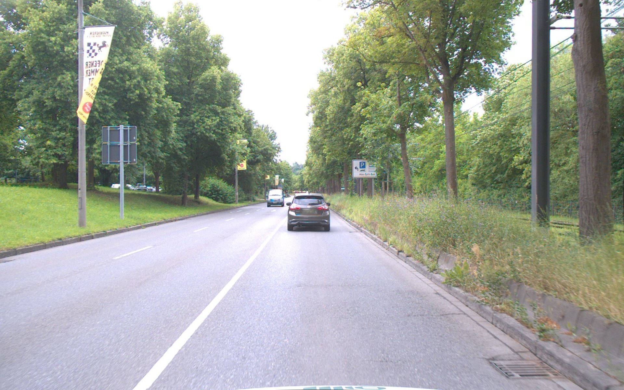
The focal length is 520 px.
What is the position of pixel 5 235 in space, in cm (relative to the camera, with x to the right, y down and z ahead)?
(-921, 123, 1552)

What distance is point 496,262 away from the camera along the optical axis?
7.92m

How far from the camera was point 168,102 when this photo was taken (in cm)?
3645

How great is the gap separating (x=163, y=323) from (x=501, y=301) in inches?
162

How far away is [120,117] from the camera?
109 ft

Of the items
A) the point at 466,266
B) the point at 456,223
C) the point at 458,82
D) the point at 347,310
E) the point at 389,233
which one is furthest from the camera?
the point at 458,82

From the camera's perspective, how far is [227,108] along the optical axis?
1735 inches

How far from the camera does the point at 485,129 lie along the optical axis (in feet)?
187

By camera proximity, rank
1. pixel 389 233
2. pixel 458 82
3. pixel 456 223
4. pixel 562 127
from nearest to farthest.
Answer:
pixel 456 223, pixel 389 233, pixel 458 82, pixel 562 127

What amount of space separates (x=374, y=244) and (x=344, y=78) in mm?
23461

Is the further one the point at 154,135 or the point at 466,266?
the point at 154,135

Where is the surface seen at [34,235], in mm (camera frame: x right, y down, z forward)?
(-8537, 1264, 15861)

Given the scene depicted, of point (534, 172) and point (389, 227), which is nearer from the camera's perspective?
point (534, 172)

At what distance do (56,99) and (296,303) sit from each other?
28741mm

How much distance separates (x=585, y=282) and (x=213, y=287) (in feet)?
17.8

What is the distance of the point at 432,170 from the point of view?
77.4m

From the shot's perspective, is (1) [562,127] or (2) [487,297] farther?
(1) [562,127]

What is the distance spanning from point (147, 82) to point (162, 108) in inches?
144

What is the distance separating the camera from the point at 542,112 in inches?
531

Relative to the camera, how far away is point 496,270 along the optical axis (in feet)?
22.9

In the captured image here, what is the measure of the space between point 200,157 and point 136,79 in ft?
52.1

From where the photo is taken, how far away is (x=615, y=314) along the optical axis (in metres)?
4.50

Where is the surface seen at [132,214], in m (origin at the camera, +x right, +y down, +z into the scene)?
(-9.84, 1.15, 27.93)
